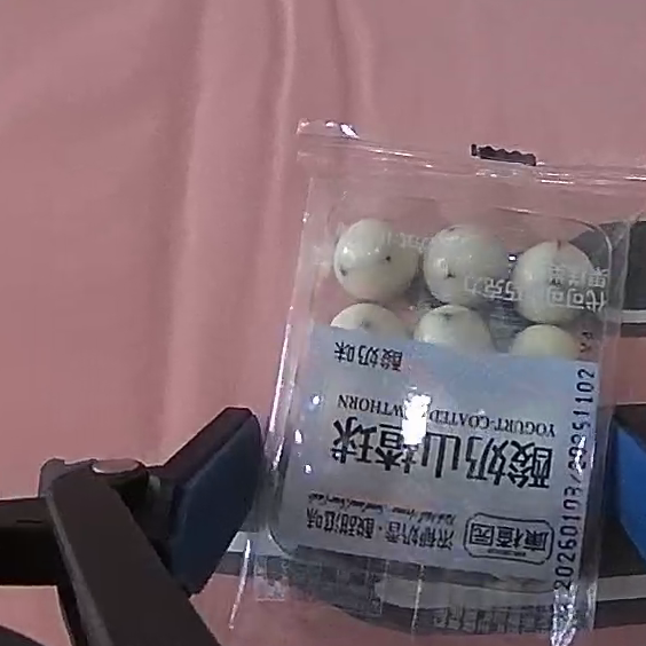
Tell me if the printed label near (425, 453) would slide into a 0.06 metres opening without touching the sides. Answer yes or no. Yes
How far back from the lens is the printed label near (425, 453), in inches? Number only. 5.5
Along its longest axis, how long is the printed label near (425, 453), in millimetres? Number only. 52
